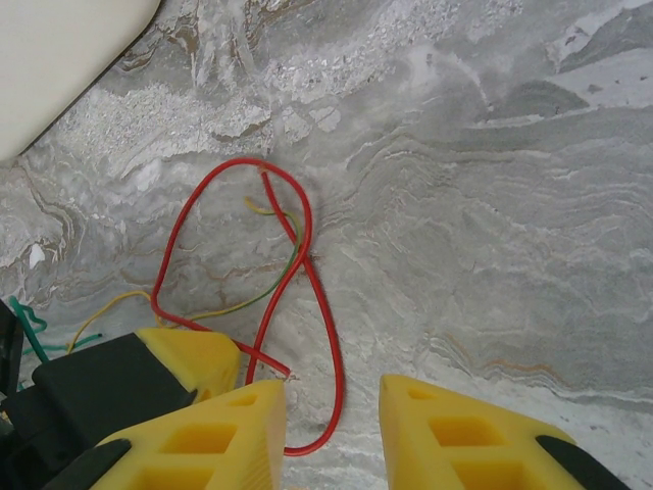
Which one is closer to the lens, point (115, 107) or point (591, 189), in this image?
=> point (591, 189)
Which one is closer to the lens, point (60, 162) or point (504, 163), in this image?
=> point (504, 163)
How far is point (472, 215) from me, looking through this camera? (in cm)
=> around 14.7 cm
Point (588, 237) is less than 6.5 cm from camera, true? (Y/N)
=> N
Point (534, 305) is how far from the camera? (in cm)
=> around 13.4 cm
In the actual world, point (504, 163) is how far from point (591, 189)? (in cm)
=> around 2.9 cm
